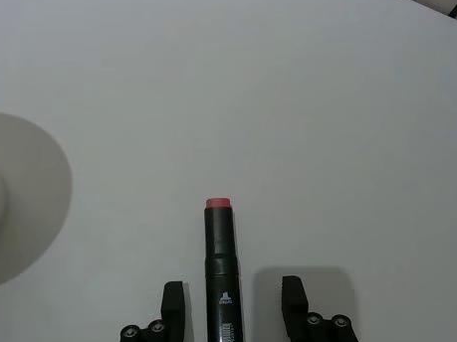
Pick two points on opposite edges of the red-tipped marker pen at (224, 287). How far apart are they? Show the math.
Real size ≈ 1.6 cm
Edges: (206, 288), (240, 287)
Size in the image = √((240 - 206)² + (288 - 287)²) = 34 px
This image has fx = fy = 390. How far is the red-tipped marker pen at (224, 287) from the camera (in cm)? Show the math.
Distance from the camera = focal length · real size / size in the image = 390 · 1.6 / 34 = 18.4 cm
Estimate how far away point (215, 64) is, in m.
0.250
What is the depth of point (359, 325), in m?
0.203
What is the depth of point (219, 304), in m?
0.176
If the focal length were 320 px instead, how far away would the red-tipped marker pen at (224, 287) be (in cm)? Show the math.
Distance from the camera = focal length · real size / size in the image = 320 · 1.6 / 34 = 15.1 cm
